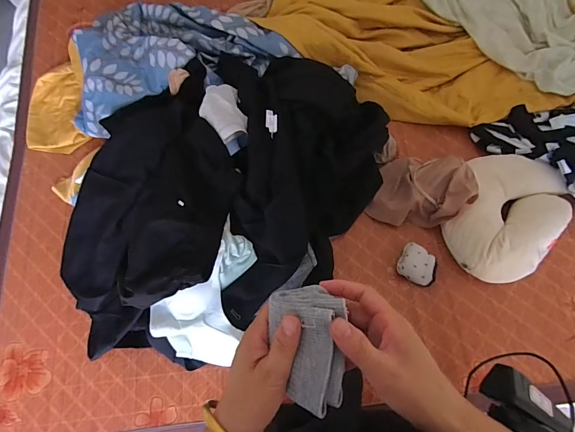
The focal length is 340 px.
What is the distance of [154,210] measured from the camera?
2.085ft

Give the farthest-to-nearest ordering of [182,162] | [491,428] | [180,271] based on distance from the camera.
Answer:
[182,162]
[180,271]
[491,428]

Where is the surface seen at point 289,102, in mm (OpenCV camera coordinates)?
(4, -242, 725)

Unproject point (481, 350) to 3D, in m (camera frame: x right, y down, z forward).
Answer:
(0.405, 0.281, 0.729)

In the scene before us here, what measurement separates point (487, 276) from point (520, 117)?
1.460 feet

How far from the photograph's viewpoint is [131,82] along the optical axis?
0.816 m

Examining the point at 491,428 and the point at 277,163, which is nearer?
the point at 491,428

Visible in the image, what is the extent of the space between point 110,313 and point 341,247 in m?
0.508

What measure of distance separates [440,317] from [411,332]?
538 mm

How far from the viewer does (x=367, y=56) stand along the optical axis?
0.881 meters

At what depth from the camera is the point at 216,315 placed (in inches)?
25.67

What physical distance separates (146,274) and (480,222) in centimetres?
68.8

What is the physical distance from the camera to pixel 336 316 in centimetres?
26.9

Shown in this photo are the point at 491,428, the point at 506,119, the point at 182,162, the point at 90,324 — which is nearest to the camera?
the point at 491,428

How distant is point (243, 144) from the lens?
2.346 feet

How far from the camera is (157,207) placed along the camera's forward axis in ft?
2.084

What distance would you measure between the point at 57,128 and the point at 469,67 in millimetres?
1115

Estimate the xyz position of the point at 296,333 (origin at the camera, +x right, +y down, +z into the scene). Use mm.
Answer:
(7, 92, 273)

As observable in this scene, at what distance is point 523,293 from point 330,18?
0.827 m

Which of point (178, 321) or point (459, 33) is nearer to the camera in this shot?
point (178, 321)

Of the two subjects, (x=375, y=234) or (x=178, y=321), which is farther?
(x=375, y=234)

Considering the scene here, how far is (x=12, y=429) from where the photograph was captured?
0.697 m

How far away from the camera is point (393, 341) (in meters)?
0.280
